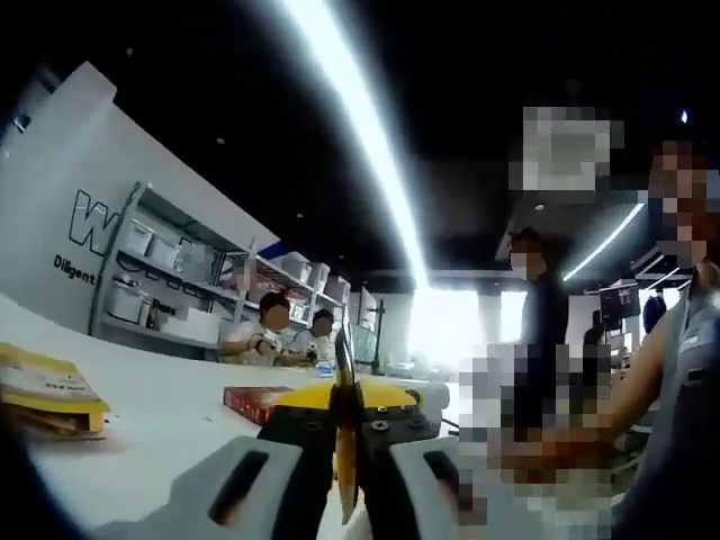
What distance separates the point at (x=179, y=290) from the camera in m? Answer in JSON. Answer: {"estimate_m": 2.28}
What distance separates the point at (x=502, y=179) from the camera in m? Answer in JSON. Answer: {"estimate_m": 2.19}
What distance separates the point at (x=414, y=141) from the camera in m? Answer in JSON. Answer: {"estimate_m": 2.00}
